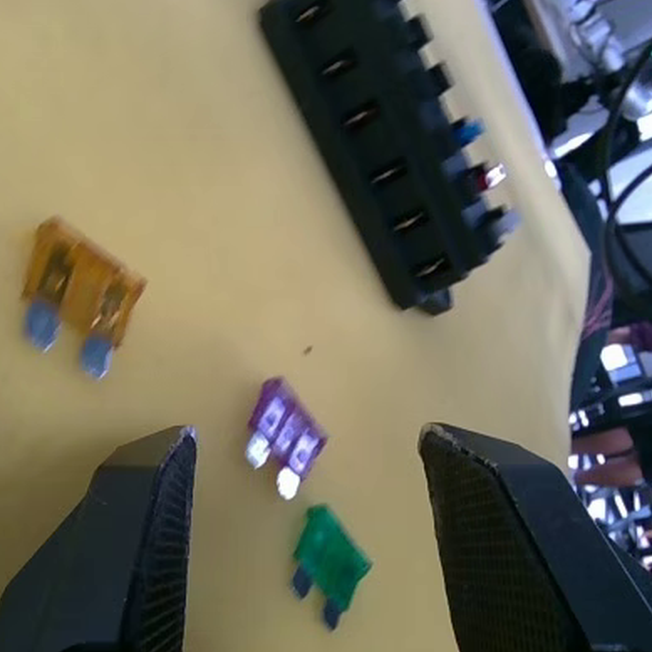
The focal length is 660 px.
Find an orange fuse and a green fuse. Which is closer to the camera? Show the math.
Orange fuse: at (79, 294), depth ≈ 10.2 cm
Green fuse: at (331, 562), depth ≈ 13.4 cm
Compare the depths: 10.2 < 13.4
Closer to the camera: orange fuse
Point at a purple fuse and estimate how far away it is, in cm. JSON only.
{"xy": [287, 433], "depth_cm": 13.4}
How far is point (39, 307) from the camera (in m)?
0.099
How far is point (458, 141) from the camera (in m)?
0.193
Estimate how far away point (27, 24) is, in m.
0.117
